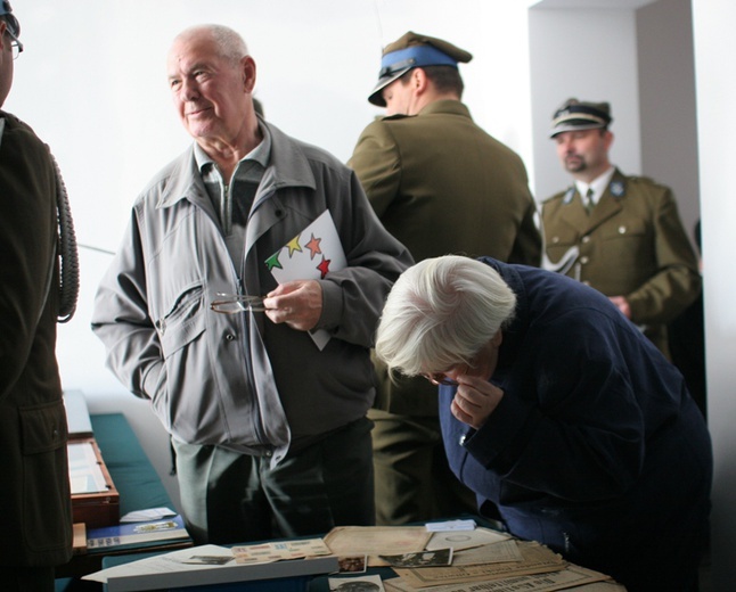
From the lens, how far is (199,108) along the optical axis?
88.8 inches

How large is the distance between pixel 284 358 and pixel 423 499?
3.24 ft

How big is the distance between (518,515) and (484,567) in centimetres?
26

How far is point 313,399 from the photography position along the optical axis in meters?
2.15

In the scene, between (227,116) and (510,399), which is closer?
(510,399)

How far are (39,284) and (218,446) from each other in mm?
817

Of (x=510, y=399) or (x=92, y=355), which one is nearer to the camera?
(x=510, y=399)

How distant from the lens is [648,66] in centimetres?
585

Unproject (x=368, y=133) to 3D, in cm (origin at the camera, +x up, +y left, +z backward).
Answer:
(50, 0, -293)

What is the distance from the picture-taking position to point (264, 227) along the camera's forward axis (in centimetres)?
217

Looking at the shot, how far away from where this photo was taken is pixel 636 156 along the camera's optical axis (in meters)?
4.55

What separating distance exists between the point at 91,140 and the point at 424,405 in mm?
1925

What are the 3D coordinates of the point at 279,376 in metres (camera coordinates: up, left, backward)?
(-0.18, 0.20, -2.16)

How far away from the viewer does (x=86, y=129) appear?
12.8 ft

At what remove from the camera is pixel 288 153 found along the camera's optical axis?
90.2 inches

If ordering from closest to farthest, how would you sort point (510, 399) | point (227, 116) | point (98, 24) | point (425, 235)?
point (510, 399), point (227, 116), point (425, 235), point (98, 24)

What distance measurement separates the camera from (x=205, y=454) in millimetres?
2199

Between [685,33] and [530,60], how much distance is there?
2037 millimetres

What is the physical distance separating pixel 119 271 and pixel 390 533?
3.03 feet

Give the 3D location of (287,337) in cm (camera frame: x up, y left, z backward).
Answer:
(-10, 18, -218)

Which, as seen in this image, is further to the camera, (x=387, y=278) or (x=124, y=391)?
(x=124, y=391)

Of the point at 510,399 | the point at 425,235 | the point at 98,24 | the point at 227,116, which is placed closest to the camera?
the point at 510,399

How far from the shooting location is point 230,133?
2.27m
